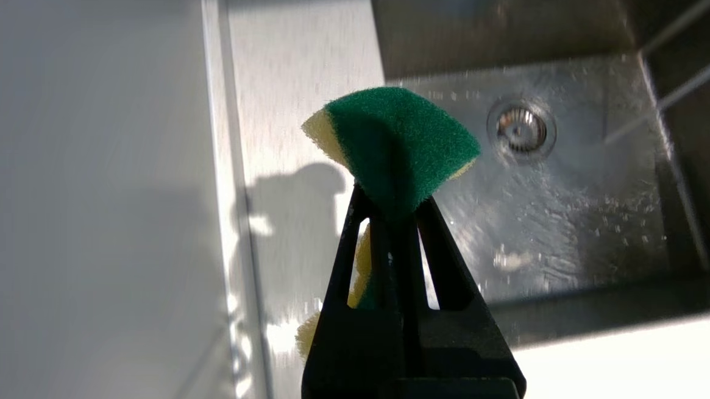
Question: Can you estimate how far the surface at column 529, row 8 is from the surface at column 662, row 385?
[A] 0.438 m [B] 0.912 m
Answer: [A]

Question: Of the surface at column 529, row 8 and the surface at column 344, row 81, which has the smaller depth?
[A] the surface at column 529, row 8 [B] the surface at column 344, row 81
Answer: [B]

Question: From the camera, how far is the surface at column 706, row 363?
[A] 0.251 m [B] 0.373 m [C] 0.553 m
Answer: [B]

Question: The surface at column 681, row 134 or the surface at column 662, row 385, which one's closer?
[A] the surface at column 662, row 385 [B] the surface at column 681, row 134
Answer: [A]

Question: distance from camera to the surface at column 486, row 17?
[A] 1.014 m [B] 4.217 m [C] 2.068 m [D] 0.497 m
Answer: [D]

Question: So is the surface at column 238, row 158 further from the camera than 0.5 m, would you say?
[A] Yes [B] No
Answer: [B]

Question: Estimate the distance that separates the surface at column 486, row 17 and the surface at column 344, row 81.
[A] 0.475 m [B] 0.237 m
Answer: [B]

